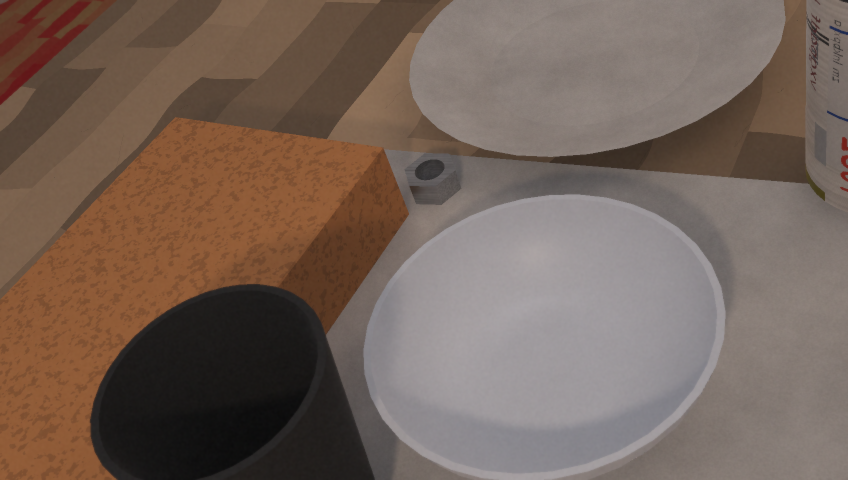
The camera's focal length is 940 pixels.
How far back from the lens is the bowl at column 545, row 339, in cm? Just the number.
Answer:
41.2
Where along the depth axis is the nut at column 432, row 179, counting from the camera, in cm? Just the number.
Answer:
49.4
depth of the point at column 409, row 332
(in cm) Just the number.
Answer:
40.9
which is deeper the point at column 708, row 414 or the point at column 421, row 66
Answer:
point at column 421, row 66
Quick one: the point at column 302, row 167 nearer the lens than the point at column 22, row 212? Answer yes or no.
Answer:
Yes.
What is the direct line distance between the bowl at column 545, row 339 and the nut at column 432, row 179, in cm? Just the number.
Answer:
12.2
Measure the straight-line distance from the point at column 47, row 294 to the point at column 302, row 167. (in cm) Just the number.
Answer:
13.8
